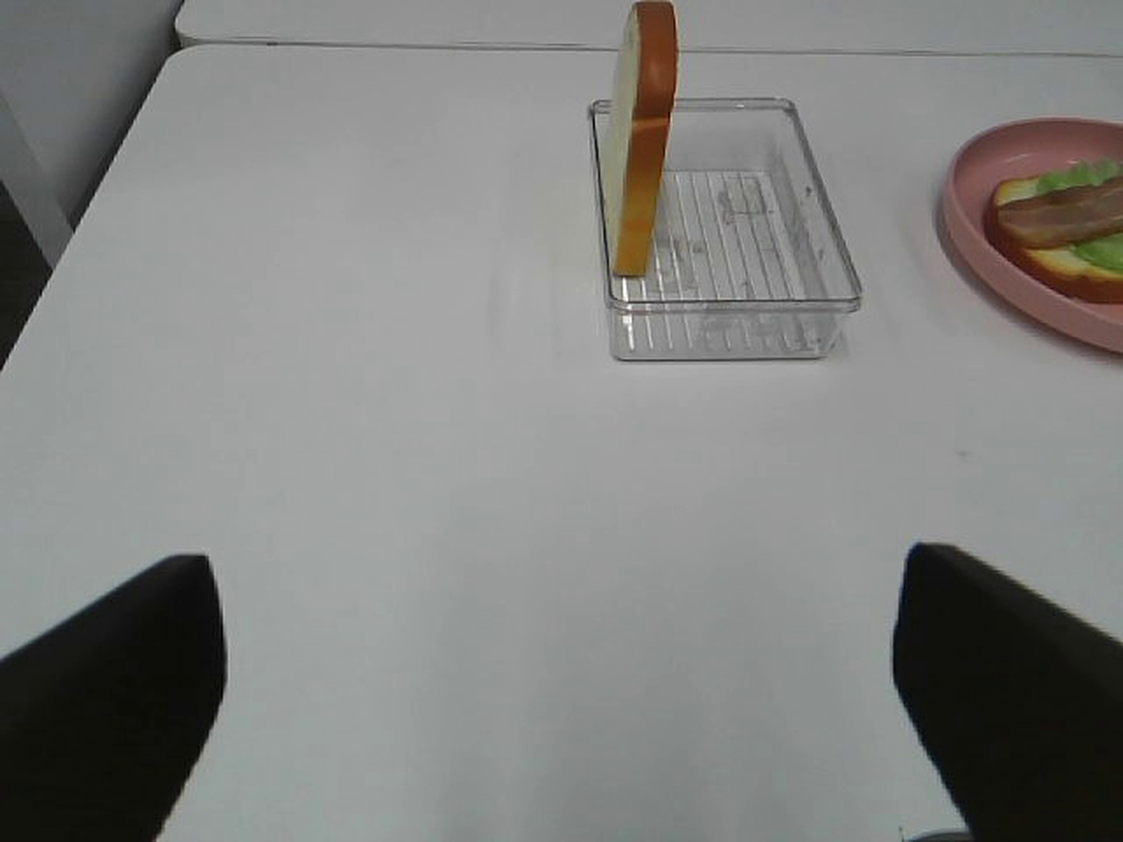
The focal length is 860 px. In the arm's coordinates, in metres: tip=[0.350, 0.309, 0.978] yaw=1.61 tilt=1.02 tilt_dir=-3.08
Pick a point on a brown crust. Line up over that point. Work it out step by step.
Brown crust: pixel (657, 83)
Spot straight below the gripper: below the image
Offset right in the image ≈ 0.050 m
Offset up in the image ≈ 0.340 m
Image right, in the arm's axes = (cos(yaw), sin(yaw)) = (cos(1.61), sin(1.61)) = (-0.039, 0.999)
Image up, in the arm's axes = (-sin(yaw), cos(yaw)) = (-0.999, -0.039)
Move = offset right × image right + offset up × image up = 0.050 × (-0.039, 0.999) + 0.340 × (-0.999, -0.039) = (-0.342, 0.037) m
New position = tip + move = (0.350, 0.309) + (-0.342, 0.037) = (0.008, 0.346) m
Distance to move = √((-0.342)² + 0.037²) = 0.344 m
Already lined up (within 0.02 m)? 0.344 ≥ 0.02, so no
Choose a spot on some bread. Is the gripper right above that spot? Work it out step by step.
Bread: pixel (634, 149)
Spot straight below the gripper: below the image
Offset right in the image ≈ 0.040 m
Offset up in the image ≈ 0.330 m
Image right, in the arm's axes = (cos(yaw), sin(yaw)) = (cos(1.61), sin(1.61)) = (-0.039, 0.999)
Image up, in the arm's axes = (-sin(yaw), cos(yaw)) = (-0.999, -0.039)
Move = offset right × image right + offset up × image up = 0.040 × (-0.039, 0.999) + 0.330 × (-0.999, -0.039) = (-0.331, 0.027) m
New position = tip + move = (0.350, 0.309) + (-0.331, 0.027) = (0.019, 0.336) m
Distance to move = √((-0.331)² + 0.027²) = 0.332 m
Lined up (within 0.02 m)? 0.332 ≥ 0.02, so no
